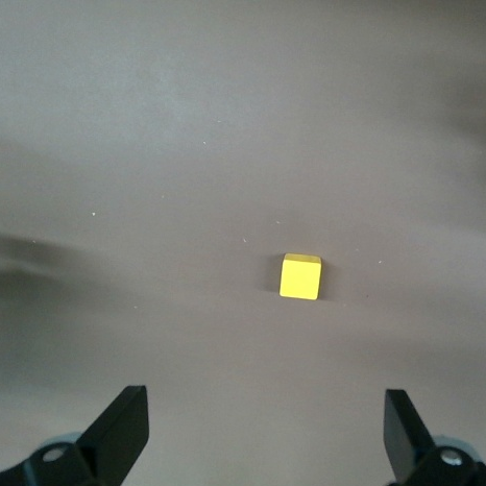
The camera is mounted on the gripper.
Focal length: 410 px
**Question:** Does the TCP fall short of the block @ column 301, row 275 after 27 in along its heading? Answer yes or no.
**Answer:** no

**Question:** How far left/right must the TCP travel to sit in line with the block @ column 301, row 275 (inches)?
**Answer:** right 0.8 in

